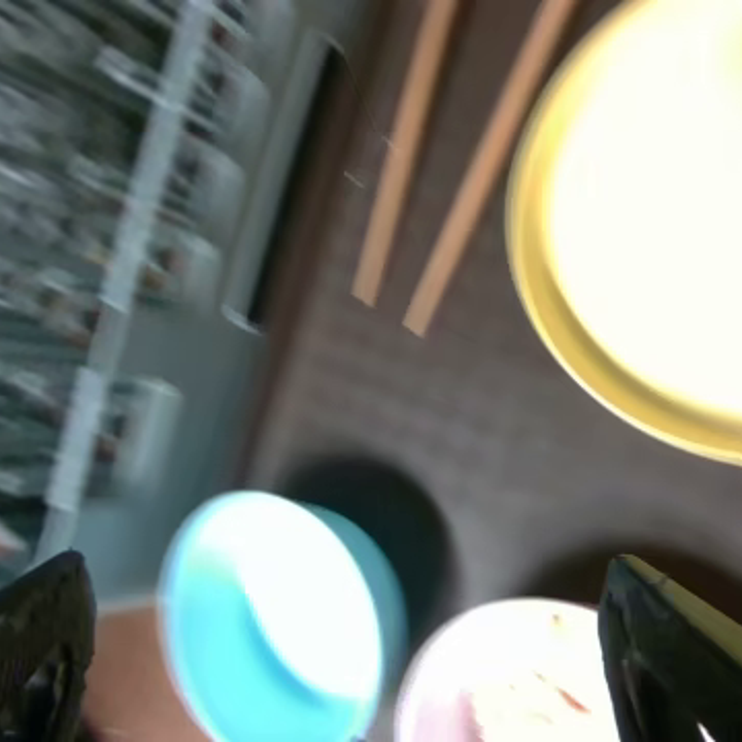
Distance from the fingertips to the light-blue bowl located at (283, 598): 0.26 meters.
